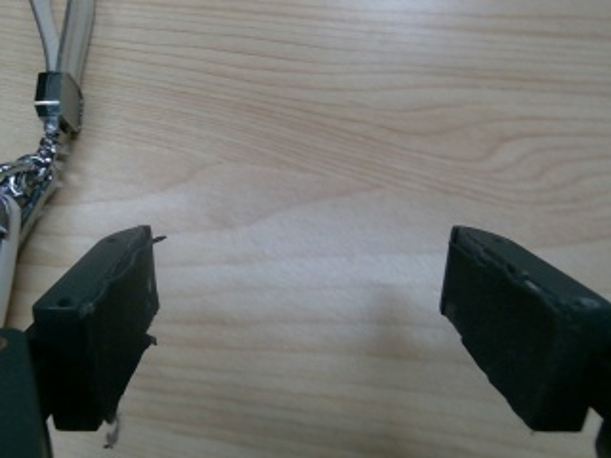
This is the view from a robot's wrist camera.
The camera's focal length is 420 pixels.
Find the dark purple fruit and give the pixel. There isn't a dark purple fruit in this view.
What's the length of the vector from the spot at (249, 163) to the spot at (27, 102)? Report lengths in centimetres. Tell me briefly. 8.6 cm
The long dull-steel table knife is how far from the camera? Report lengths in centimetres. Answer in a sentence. The camera can't see the long dull-steel table knife from here.
Give the depth of the spot at (134, 151) relative to the camera. Report lengths in centimetres. Answer in a sentence. It's 13.8 cm away.
Tell me how far into the scene the pale strap sits, measured from the camera. Report lengths in centimetres. Answer in a sentence. I'd estimate 14.3 cm.
